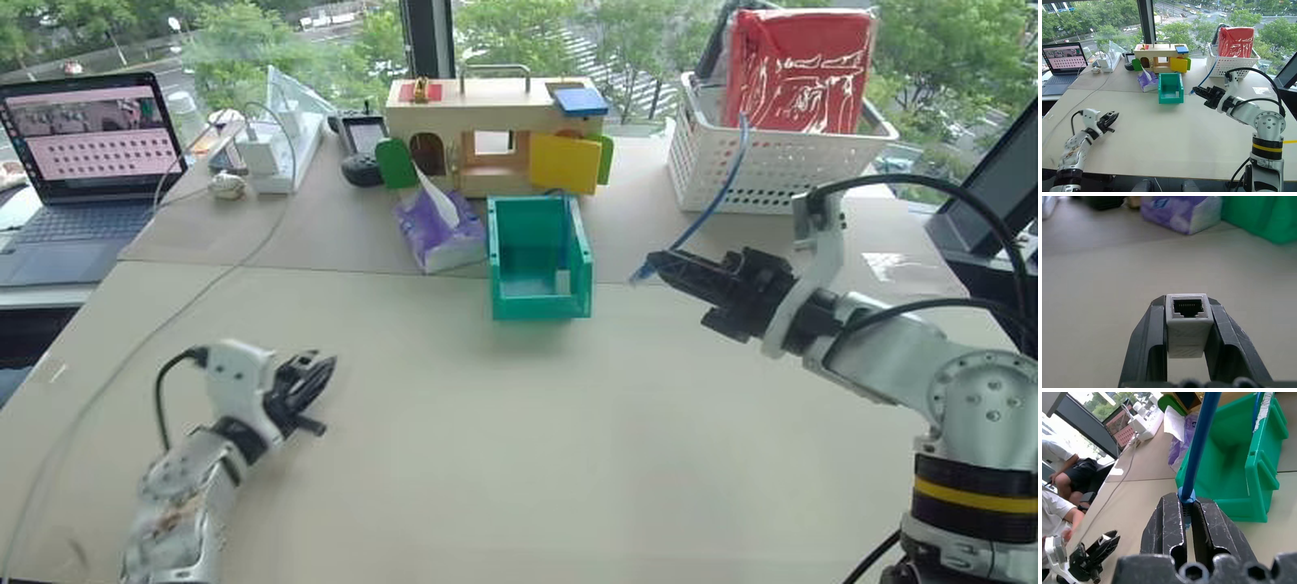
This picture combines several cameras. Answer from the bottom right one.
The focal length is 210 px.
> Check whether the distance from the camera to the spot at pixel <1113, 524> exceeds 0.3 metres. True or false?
true
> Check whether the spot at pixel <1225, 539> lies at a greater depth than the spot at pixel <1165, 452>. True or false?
false
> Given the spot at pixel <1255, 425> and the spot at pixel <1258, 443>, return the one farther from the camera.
the spot at pixel <1255, 425>
